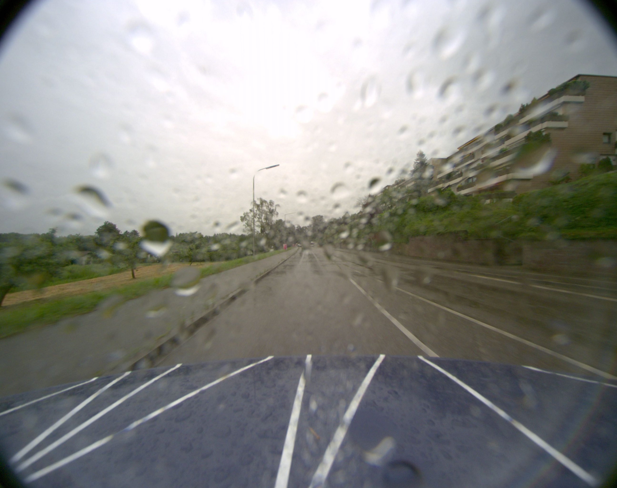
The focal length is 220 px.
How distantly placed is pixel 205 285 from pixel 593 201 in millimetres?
14683

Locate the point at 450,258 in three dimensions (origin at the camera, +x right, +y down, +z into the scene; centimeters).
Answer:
(981, 81, 1510)

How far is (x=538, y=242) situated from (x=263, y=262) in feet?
53.9

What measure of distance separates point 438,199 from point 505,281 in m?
12.8

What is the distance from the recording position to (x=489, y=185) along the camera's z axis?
85.8ft

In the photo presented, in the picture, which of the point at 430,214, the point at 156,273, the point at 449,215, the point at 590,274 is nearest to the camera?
the point at 590,274

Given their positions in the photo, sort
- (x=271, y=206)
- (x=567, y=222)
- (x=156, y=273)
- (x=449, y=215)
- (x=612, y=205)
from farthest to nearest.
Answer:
(x=271, y=206)
(x=156, y=273)
(x=449, y=215)
(x=567, y=222)
(x=612, y=205)

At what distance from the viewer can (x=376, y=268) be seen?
1364cm

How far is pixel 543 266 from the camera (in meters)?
9.46

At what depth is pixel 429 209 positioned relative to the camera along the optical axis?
21.0m

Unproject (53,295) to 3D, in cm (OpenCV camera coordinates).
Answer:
(-2002, 386, 1694)

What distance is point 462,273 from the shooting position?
34.0 ft

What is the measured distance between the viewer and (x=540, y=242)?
9.49 m

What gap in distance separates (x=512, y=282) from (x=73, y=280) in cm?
4250

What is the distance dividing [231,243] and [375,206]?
3295cm

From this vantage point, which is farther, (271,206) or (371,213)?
(271,206)

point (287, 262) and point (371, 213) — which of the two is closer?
point (287, 262)

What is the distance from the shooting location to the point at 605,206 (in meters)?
7.61

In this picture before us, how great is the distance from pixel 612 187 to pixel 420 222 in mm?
11855

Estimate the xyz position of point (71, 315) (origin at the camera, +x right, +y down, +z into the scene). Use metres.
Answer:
(-5.00, 1.45, 4.54)

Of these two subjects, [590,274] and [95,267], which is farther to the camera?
[95,267]

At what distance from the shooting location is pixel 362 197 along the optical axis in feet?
139

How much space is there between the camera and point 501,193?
76.5 ft
